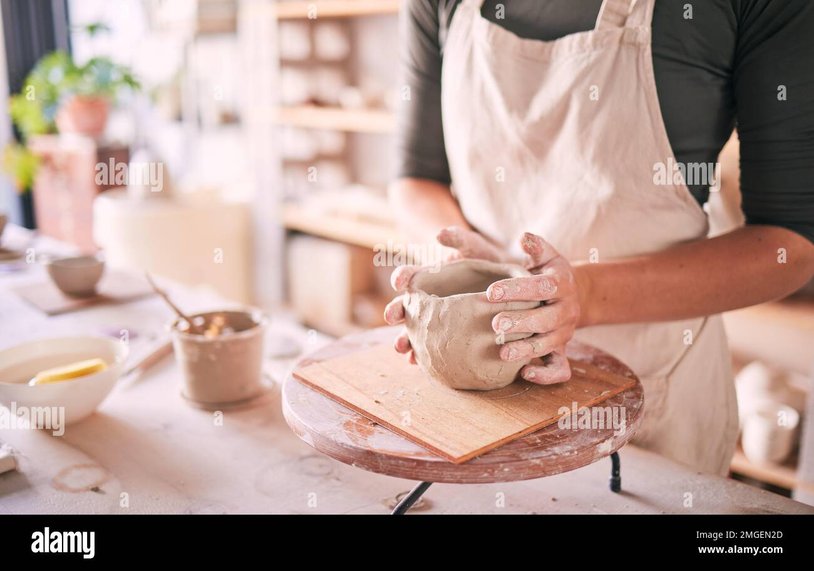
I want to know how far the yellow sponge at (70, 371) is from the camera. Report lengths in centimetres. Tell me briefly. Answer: Estimated at 89.2cm.
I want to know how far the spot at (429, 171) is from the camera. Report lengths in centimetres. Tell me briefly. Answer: Estimated at 111.8cm.
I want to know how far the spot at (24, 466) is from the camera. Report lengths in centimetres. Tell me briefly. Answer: Estimated at 82.9cm.
